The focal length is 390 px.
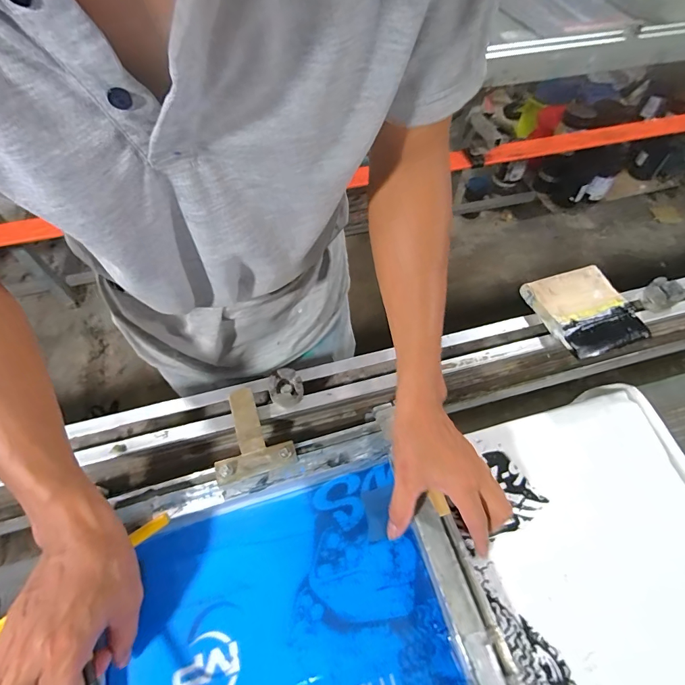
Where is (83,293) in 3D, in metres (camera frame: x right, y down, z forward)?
(-0.925, -0.175, 1.375)

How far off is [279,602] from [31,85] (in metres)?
0.42

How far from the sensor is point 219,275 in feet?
1.14

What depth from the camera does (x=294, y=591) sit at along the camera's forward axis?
14.44 inches

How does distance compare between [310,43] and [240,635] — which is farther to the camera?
[240,635]

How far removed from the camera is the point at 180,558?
0.37m

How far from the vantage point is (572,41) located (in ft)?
3.09

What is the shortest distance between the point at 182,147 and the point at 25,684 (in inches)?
14.87

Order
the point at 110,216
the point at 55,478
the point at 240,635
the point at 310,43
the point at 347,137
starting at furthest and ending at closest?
1. the point at 240,635
2. the point at 55,478
3. the point at 347,137
4. the point at 110,216
5. the point at 310,43

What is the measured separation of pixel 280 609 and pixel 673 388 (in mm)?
524

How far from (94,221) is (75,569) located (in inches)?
10.30

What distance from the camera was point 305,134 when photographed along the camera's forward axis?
0.820 feet

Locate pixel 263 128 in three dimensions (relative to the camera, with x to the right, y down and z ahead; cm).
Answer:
(-4.9, -13.2, 23.8)

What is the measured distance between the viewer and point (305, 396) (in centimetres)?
44.3

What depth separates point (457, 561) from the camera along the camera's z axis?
0.36m

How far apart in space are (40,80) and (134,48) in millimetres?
47

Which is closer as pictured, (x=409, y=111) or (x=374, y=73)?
(x=374, y=73)

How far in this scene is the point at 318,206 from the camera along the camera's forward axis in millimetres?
326

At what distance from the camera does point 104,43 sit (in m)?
0.17

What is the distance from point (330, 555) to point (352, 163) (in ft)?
1.19

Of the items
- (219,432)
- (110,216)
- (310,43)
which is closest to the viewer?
(310,43)

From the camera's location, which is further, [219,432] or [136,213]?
[219,432]

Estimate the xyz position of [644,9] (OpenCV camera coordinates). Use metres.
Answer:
(0.836, -0.922, 1.065)
